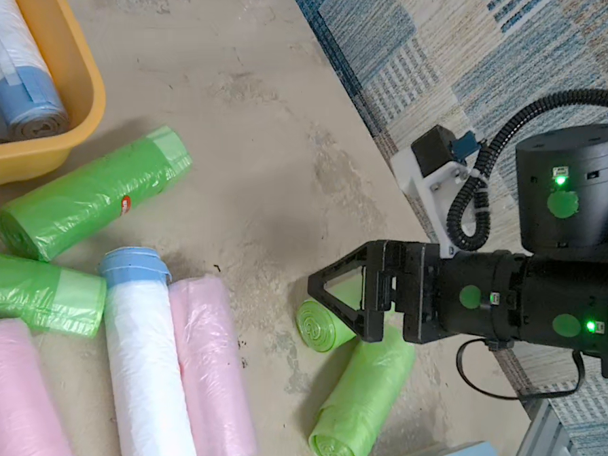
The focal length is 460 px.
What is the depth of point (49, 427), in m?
0.25
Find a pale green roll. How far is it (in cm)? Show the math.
Location: (353, 411)
Opposite edges: (337, 384), (389, 411)
Apparent span = √((389 − 337)² + (411 − 384)²) = 59 px
Real span ≈ 5.1 cm
Distance = focal length × real span ÷ apparent span = 460 × 5.1 ÷ 59 = 39.8 cm
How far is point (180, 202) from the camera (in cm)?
40.0
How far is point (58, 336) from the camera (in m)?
0.31
